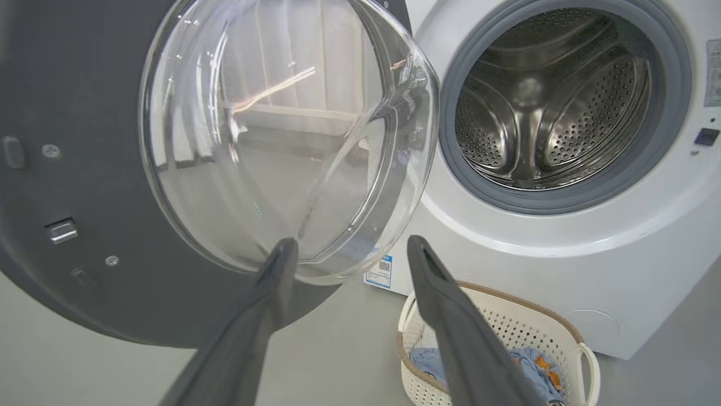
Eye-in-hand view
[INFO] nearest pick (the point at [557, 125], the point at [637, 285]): point at [637, 285]
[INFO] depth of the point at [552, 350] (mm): 475
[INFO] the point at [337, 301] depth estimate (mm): 662
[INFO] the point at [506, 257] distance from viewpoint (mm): 507
